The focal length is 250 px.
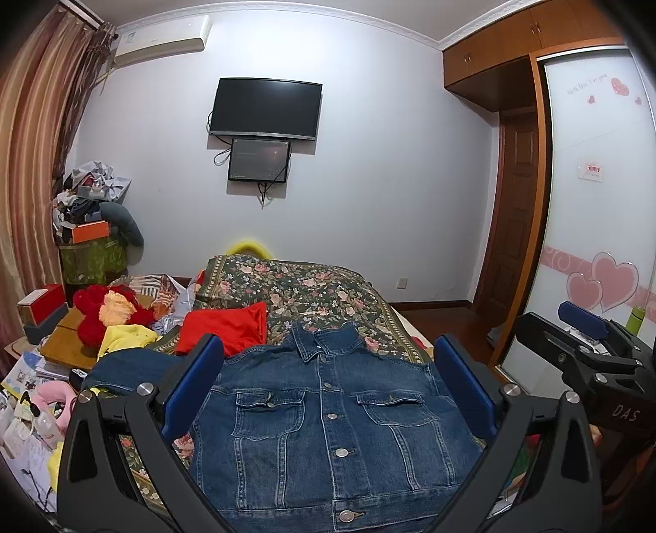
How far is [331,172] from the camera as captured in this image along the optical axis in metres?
1.728

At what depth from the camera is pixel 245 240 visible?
5.701ft

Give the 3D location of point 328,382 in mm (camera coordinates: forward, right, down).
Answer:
(484, 0, 244)

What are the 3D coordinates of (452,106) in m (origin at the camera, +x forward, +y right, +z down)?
(1.744, 1.121, -1.432)

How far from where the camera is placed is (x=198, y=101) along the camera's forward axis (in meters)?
1.343

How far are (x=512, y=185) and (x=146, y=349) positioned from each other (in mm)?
2654

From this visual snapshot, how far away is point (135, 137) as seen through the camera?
1.286 m

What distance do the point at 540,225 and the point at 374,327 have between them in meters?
1.038

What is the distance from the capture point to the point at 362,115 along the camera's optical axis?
1.635 m

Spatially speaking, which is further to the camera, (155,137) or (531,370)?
(155,137)

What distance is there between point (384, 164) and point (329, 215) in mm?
587

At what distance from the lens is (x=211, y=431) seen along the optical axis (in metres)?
0.309

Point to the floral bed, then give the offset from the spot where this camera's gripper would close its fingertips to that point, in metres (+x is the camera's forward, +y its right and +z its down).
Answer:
(312,291), offset (0.839, -0.062, 0.067)

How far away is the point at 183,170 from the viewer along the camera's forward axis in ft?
4.858

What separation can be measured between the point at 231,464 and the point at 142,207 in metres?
1.883

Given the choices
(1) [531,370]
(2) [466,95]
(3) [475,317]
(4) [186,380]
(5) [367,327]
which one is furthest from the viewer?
(3) [475,317]

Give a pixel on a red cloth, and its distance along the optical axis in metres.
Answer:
(230, 328), 0.634 metres

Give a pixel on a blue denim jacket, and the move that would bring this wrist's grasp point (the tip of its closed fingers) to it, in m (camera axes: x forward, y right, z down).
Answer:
(332, 427), offset (0.191, 0.007, 0.208)

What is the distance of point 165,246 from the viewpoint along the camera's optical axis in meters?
1.599

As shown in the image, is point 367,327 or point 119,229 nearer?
point 367,327
